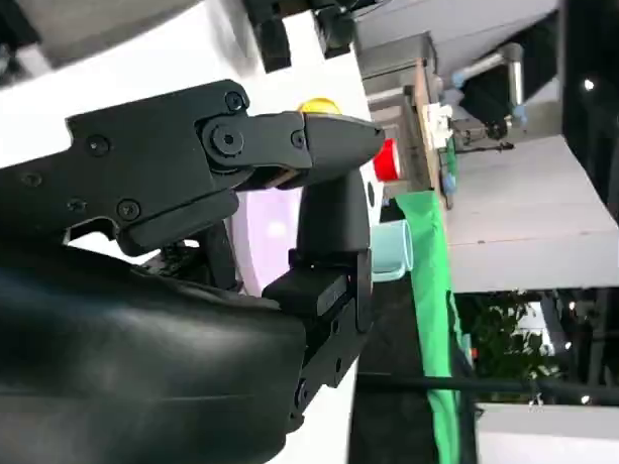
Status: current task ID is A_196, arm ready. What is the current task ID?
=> The current task ID is A_196.
Between the spot at [517, 182] and the spot at [43, 61], what's closest to the camera?
=> the spot at [43, 61]
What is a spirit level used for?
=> A spirit level is used to check whether a surface is perfectly horizontal or vertical.
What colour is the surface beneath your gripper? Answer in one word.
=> White
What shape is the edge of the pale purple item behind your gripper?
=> Its visible edge is curved.
Which object has the greater depth, the spot at [480, 201] or the plate seen at [265, 225]?
=> the spot at [480, 201]
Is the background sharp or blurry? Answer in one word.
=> Blurry
